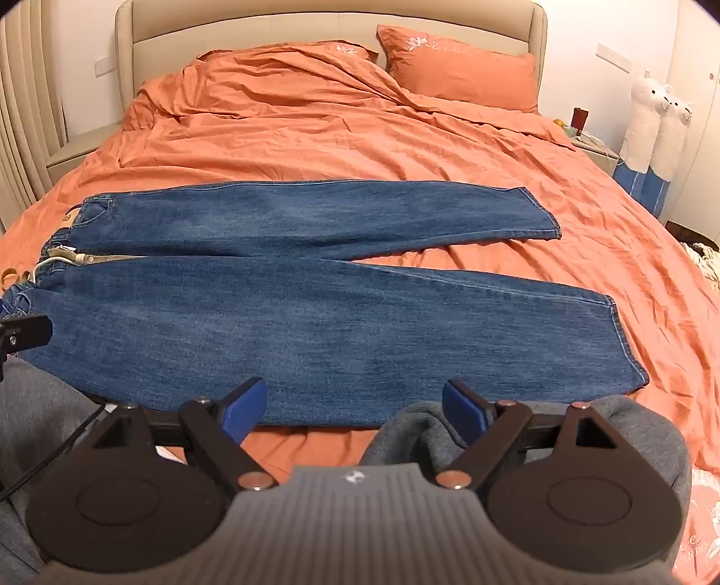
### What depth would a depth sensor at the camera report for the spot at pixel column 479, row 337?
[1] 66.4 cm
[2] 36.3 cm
[2]

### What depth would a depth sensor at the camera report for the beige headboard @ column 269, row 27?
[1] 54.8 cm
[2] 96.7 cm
[2]

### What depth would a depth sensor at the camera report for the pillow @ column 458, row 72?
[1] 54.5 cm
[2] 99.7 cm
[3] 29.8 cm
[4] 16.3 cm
[2]

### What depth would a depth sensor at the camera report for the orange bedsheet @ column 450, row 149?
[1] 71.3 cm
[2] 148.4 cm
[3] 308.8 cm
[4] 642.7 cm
[1]

